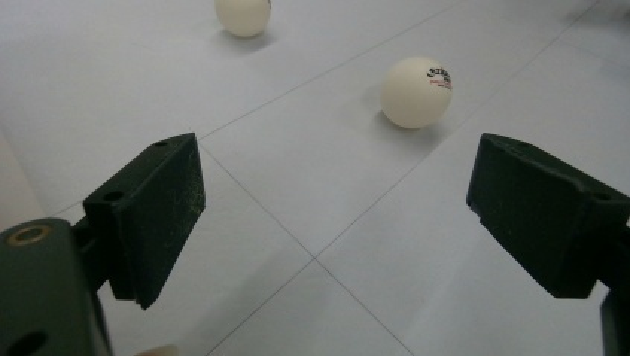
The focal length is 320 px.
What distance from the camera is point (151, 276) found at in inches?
2.76

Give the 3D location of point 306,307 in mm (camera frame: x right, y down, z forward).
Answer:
(-3, 50, 123)

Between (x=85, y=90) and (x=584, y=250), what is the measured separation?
23.8 centimetres

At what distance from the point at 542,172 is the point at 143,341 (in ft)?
0.43

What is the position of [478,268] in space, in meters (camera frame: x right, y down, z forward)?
(0.072, 0.040, 0.140)

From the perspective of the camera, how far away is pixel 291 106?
19.6 centimetres

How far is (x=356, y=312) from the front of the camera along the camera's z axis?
12.4cm

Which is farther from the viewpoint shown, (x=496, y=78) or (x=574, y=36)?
(x=574, y=36)

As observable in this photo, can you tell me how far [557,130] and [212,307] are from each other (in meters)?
0.23

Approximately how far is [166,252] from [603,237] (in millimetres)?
94

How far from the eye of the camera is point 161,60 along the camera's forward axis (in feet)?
0.71

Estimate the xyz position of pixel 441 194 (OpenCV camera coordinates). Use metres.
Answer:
(0.064, 0.008, 0.164)

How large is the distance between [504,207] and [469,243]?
2.76 inches

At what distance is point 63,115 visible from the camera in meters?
0.17

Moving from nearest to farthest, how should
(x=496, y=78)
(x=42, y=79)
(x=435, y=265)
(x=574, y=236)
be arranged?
(x=574, y=236) < (x=435, y=265) < (x=42, y=79) < (x=496, y=78)

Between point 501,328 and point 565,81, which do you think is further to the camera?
point 565,81

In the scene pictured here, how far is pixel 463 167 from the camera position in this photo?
177mm

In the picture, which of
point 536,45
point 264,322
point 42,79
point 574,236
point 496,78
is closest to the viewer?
point 574,236

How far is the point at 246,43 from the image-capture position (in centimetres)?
23.7

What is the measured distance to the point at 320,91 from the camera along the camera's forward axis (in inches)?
8.23

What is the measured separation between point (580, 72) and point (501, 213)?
0.25 meters

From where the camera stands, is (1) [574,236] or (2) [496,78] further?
(2) [496,78]

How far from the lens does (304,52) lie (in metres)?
0.24
